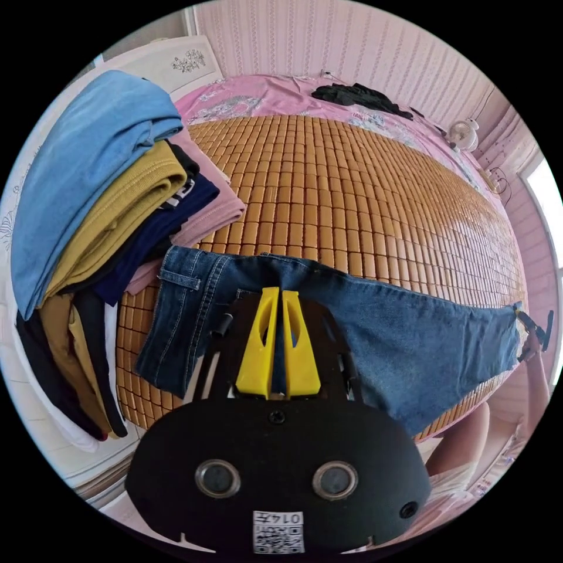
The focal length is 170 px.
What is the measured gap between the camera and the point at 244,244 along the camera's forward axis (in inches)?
11.35

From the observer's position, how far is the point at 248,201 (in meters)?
0.309

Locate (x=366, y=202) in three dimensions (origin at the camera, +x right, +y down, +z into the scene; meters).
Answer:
(0.187, -0.190, 0.313)

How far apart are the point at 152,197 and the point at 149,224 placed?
4.0 cm

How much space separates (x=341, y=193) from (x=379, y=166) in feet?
0.695

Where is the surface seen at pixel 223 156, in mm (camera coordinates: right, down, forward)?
(-160, -353, 344)

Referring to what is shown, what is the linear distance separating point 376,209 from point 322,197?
12.6cm

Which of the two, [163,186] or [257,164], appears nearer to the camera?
[163,186]

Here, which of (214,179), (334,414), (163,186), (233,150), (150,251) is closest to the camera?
(334,414)

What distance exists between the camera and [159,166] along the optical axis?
0.394ft

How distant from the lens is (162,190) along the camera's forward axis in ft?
0.484

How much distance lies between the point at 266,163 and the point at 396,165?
1.353ft

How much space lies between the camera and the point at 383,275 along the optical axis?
0.279m

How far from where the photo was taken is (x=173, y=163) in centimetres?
13.2

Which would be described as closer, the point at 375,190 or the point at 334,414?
the point at 334,414

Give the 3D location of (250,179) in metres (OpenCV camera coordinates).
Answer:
(-0.074, -0.241, 0.320)

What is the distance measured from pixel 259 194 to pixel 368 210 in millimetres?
235

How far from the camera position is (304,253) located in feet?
0.933

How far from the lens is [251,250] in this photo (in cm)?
28.4

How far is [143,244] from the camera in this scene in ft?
0.575

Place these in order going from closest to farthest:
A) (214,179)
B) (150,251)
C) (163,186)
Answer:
(163,186), (150,251), (214,179)

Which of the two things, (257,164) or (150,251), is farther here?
(257,164)
